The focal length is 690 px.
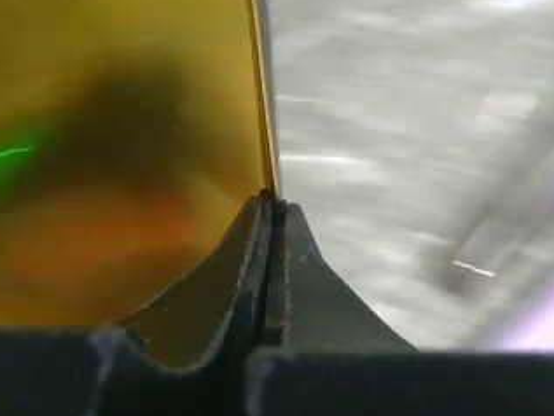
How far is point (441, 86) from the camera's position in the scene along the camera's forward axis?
1.148 ft

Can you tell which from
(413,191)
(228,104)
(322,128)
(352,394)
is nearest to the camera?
(352,394)

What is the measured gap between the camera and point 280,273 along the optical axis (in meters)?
0.103

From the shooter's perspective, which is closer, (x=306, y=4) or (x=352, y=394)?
(x=352, y=394)

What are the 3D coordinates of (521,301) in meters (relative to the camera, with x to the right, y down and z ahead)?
(0.173, 0.066, 0.486)

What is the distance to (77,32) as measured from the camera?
24.3cm

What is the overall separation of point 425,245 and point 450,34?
0.131 m

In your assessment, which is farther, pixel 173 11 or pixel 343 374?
pixel 173 11

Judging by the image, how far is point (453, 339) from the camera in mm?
468

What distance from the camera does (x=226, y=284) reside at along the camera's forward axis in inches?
3.84

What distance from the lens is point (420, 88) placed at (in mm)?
344

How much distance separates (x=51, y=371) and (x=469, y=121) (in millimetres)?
361

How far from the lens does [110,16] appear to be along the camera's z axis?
245 mm

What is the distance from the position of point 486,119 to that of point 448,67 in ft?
0.163

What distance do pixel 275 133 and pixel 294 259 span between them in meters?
0.211

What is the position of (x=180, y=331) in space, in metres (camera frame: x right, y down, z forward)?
(-0.011, 0.014, 0.081)

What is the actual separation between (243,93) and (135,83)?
0.047 m

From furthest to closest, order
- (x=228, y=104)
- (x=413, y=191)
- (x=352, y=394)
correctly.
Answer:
(x=413, y=191) → (x=228, y=104) → (x=352, y=394)

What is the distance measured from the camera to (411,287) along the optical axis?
41.9 centimetres

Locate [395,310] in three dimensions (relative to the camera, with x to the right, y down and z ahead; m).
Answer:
(0.073, 0.061, 0.423)

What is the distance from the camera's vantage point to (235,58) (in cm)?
27.6

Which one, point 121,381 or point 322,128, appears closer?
point 121,381

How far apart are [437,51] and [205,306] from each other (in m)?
0.279
